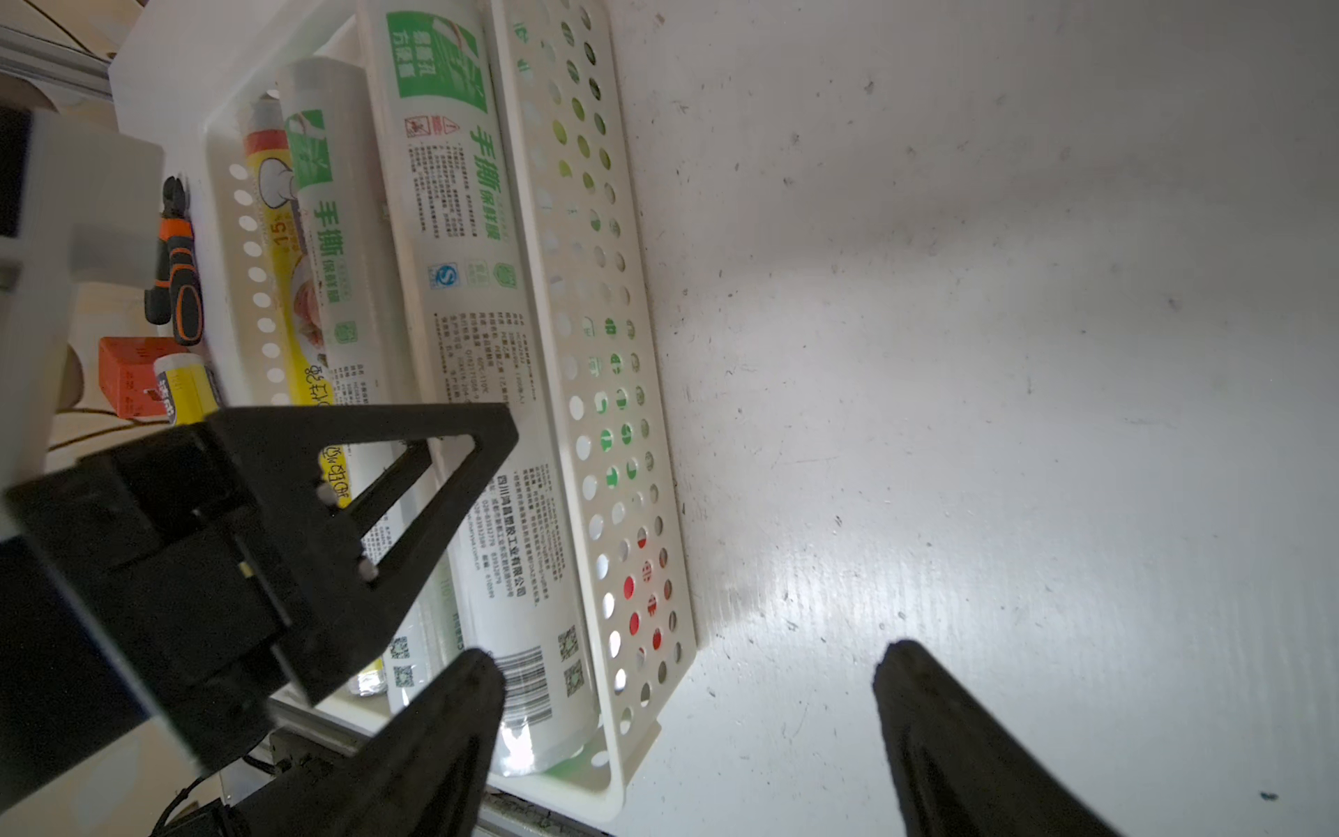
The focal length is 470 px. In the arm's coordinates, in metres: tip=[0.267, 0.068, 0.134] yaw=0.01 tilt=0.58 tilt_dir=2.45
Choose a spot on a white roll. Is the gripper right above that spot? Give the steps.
White roll: at (425, 56)
Going straight down, the gripper lands at: (807, 506)
Gap right in the image ≈ -0.125 m
Gap up in the image ≈ 0.164 m
Image right, in the arm's axes = (cos(yaw), sin(yaw)) = (cos(0.01), sin(0.01)) = (1.000, 0.010)
Image up, in the arm's axes = (-sin(yaw), cos(yaw)) = (-0.010, 1.000)
Move = gap right × image right + gap up × image up = -0.125 × (1.000, 0.010) + 0.164 × (-0.010, 1.000) = (-0.127, 0.163) m
Target = tip + move = (0.267, 0.068) + (-0.127, 0.163) = (0.140, 0.231) m
Length of the move = √((-0.127)² + 0.163²) = 0.207 m
Lined up (within 0.02 m)? 0.207 ≥ 0.02, so no
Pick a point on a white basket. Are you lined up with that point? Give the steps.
White basket: at (583, 259)
Going straight down, the gripper lands at: (807, 506)
Gap right in the image ≈ -0.081 m
Gap up in the image ≈ 0.099 m
Image right, in the arm's axes = (cos(yaw), sin(yaw)) = (cos(0.01), sin(0.01)) = (1.000, 0.010)
Image up, in the arm's axes = (-sin(yaw), cos(yaw)) = (-0.010, 1.000)
Move = gap right × image right + gap up × image up = -0.081 × (1.000, 0.010) + 0.099 × (-0.010, 1.000) = (-0.082, 0.098) m
Target = tip + move = (0.267, 0.068) + (-0.082, 0.098) = (0.185, 0.166) m
Length of the move = √((-0.082)² + 0.098²) = 0.128 m
Lined up (within 0.02 m)? 0.128 ≥ 0.02, so no
